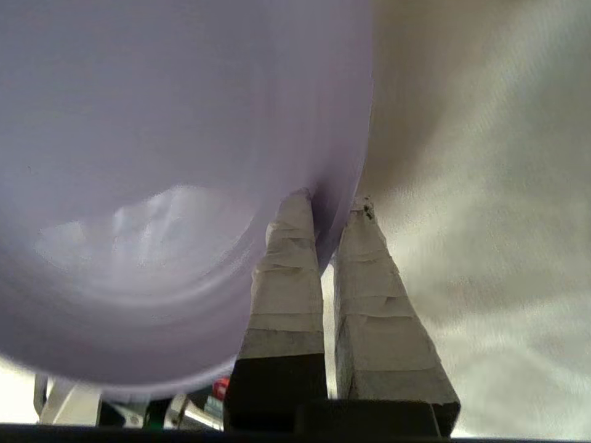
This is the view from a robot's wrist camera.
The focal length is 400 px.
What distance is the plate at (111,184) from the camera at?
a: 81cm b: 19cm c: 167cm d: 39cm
b: 19cm

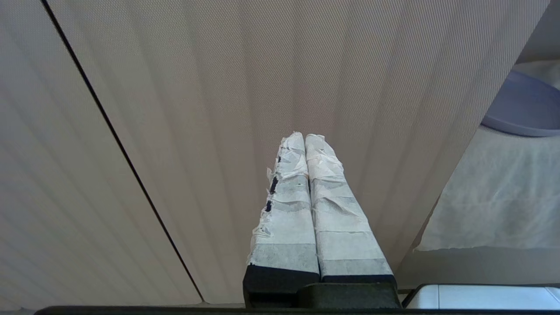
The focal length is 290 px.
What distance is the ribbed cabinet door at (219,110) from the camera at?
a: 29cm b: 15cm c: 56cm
a: 29cm

